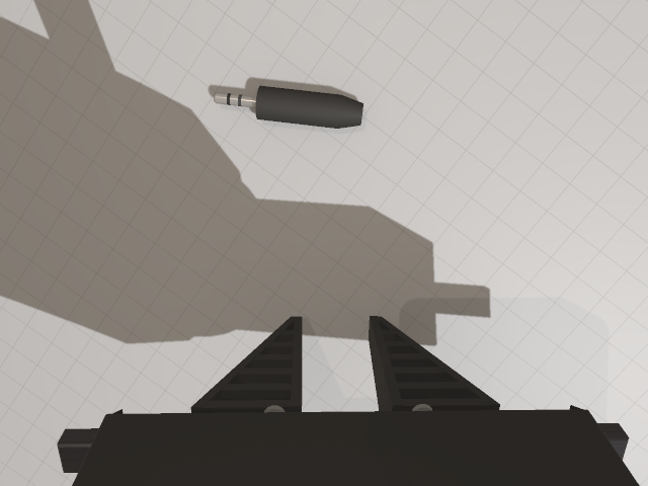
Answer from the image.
### Judging from the image, how far is the spot at column 380, row 199 from the plug at column 299, row 106?
A. 77 mm B. 39 mm
B

### Tell me the distance between the spot at column 613, row 404 and the spot at column 410, row 187.
A. 99 mm B. 205 mm C. 48 mm D. 422 mm
A

### Say how far the spot at column 197, row 349 is from the spot at column 93, row 73.
A. 12 mm B. 48 mm C. 98 mm D. 24 mm
C

